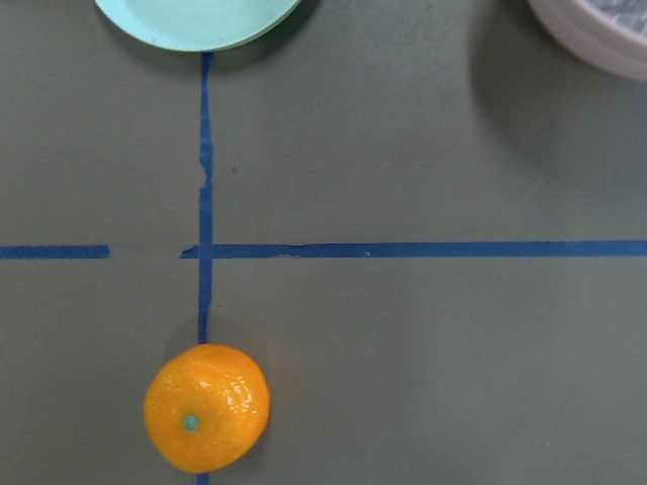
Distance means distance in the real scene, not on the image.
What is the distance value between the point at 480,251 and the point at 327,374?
13.1 cm

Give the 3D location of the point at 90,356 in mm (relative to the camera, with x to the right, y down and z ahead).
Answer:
(-169, 83, 336)

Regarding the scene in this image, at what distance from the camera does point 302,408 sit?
0.32 meters

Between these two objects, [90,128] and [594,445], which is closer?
[594,445]

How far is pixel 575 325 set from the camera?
298mm

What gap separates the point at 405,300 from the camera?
12.26 inches

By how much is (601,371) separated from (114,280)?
0.33m

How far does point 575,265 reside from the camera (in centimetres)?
29.9

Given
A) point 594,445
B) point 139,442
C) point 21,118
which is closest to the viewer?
point 594,445

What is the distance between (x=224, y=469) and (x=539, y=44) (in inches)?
14.00

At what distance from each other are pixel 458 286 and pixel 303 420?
0.451 ft

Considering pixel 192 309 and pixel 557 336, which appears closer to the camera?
pixel 557 336

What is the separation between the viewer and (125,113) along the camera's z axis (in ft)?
1.12

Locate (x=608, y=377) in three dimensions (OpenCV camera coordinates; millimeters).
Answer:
(179, 86, 294)

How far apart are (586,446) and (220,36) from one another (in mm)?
364

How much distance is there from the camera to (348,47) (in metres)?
0.32

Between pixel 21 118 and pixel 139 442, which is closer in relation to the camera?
pixel 139 442

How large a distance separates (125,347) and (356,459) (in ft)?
0.58

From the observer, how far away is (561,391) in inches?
11.69

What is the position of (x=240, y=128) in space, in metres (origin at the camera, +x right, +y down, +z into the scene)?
(-0.060, -0.079, 0.331)

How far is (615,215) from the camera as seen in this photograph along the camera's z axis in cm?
29.8

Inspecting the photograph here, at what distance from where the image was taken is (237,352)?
1.006 ft

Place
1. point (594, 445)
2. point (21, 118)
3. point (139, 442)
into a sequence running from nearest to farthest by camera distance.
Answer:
point (594, 445), point (139, 442), point (21, 118)
